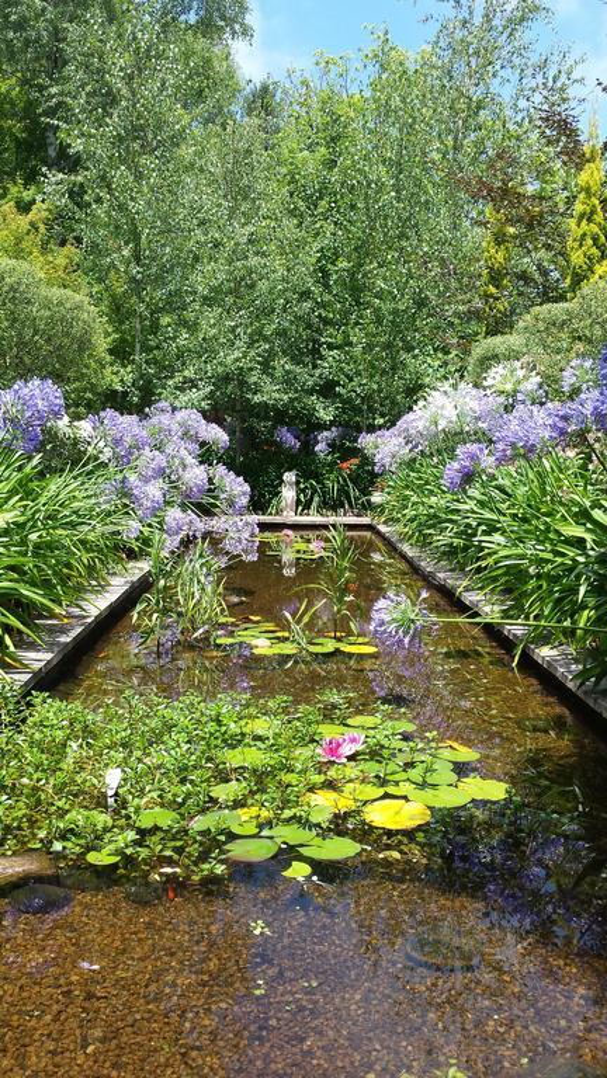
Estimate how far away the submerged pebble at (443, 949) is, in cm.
275.0
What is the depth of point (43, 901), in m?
2.980
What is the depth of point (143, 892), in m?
3.043
